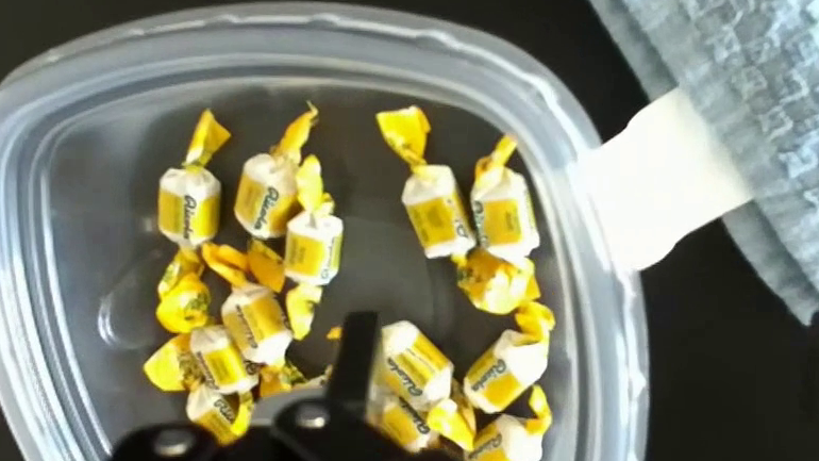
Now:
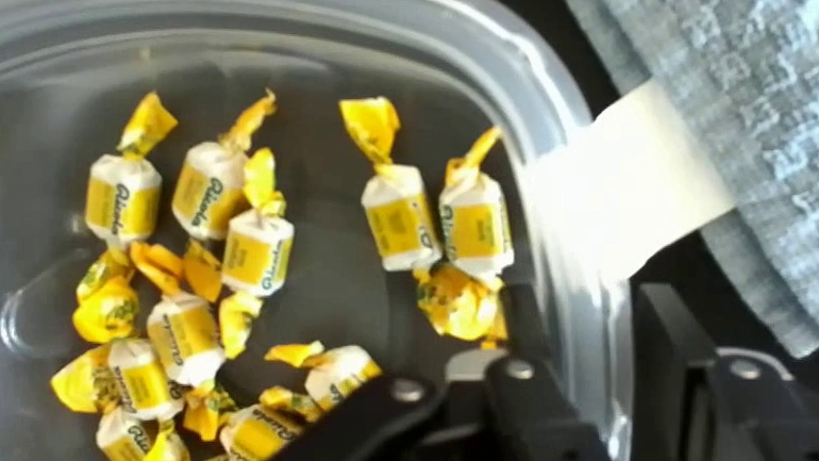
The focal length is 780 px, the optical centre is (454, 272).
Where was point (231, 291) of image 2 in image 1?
[294, 283]
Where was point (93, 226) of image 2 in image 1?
[166, 231]
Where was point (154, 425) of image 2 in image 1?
[235, 398]
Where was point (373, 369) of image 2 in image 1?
[425, 342]
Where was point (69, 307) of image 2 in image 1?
[152, 303]
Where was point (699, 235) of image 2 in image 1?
[720, 222]
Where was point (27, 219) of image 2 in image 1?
[112, 230]
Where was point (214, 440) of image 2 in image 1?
hidden
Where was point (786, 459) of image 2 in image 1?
on the gripper
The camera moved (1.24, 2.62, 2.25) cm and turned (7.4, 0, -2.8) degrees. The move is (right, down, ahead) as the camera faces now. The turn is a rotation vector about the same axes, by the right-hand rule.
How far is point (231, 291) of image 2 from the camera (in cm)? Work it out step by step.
Match in image 1: (294, 283)
Lens distortion: small
With the camera's turn undone = (294, 283) rotated by (-7.4, 0, 2.8) degrees = (290, 377)
Shift in y = 377 - 291 = 86 px
Pixels from centre = 377 - 272 = 105 px
Depth = (focal length * move down - pixels from centre * move ahead) / shift = (780 * 2.62 - 105 * 2.25) / 86 = (2043.6 - 236.25) / 86 = 1807.35 / 86 = 21.0 cm
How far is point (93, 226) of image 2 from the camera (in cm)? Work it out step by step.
Match in image 1: (166, 231)
Lens distortion: small
With the camera's turn undone = (166, 231) rotated by (-7.4, 0, 2.8) degrees = (166, 318)
Shift in y = 318 - 226 = 92 px
Pixels from centre = 318 - 272 = 46 px
Depth = (focal length * move down - pixels from centre * move ahead) / shift = (780 * 2.62 - 46 * 2.25) / 92 = (2043.6 - 103.5) / 92 = 1940.1 / 92 = 21.1 cm
